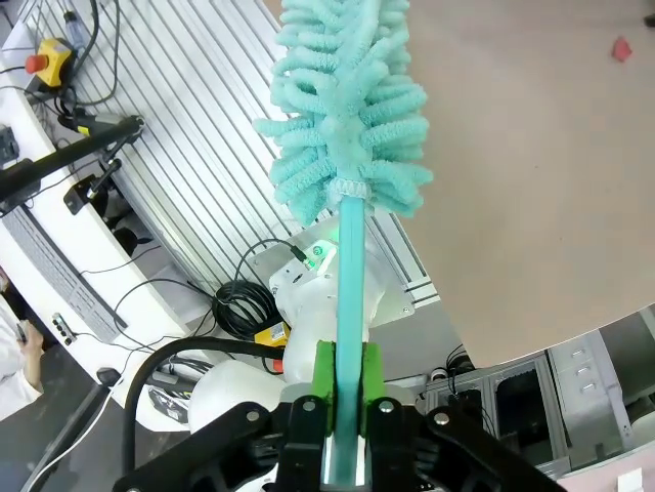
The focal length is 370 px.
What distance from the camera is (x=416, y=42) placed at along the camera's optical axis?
332mm

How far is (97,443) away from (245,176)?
9.008ft

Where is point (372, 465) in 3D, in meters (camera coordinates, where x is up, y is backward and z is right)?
(-0.052, -0.080, 0.011)

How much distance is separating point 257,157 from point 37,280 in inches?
28.73

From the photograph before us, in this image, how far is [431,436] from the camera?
0.303ft

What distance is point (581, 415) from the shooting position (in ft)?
3.632

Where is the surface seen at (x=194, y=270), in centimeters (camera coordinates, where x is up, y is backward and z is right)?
(-3.4, -76.0, -28.3)

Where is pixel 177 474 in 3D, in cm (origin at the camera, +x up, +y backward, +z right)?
(-5.5, -7.5, -3.7)

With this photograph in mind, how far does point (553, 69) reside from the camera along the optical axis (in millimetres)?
305

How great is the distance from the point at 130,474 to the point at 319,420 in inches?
2.14

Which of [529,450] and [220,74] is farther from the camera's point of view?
[529,450]

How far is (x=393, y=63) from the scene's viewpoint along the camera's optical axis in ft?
0.453

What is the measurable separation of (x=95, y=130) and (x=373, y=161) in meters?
0.694

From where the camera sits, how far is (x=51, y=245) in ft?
2.208

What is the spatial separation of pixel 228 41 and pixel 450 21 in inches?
13.89

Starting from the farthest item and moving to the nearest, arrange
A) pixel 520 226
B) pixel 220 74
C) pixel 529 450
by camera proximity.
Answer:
pixel 529 450 > pixel 220 74 > pixel 520 226

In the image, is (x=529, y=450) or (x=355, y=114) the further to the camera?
(x=529, y=450)

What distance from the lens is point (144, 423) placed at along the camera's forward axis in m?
1.072

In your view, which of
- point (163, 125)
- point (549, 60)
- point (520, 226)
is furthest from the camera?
point (163, 125)

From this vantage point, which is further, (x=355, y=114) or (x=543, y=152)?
(x=543, y=152)

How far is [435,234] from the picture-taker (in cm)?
44.2

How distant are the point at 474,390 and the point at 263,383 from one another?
58.71 inches

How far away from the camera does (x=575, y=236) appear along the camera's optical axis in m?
0.393
